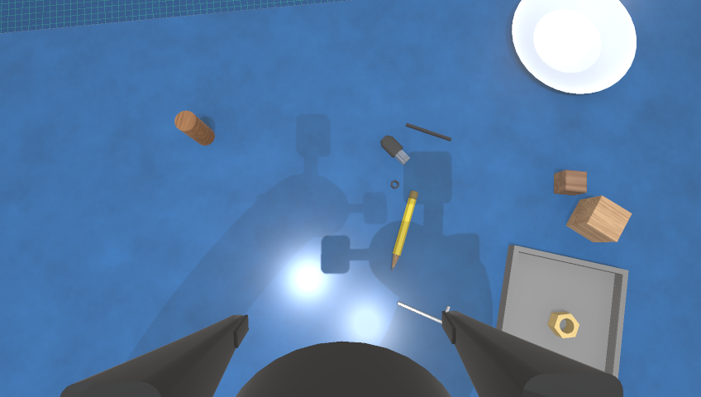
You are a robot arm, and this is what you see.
[request] Depth to the hex key at (x=422, y=313), please. Measure in millimetres.
[reply] 397 millimeters
[request] Give me the depth of the point at (x=136, y=87). Measure in millimetres.
[reply] 434 millimeters
[request] Tell me the distance from the viewpoint to the nut at (x=569, y=324). Measure in millimetres.
[reply] 392 millimeters
[request] Could you estimate how far the tray at (x=569, y=292) is from the camera? Measure in millimetres.
[reply] 404 millimeters
[request] What's the range from the camera to the pencil at (x=404, y=227)? Measure in millimetres.
[reply] 405 millimeters
[request] Checking: how far is the cube at (x=570, y=182) from my camera right now? Measure in millimetres.
[reply] 400 millimeters
[request] Which lies at a shorter distance from the camera: the point at (x=253, y=75) or the cylinder at (x=194, y=127)?
[reply] The cylinder at (x=194, y=127)
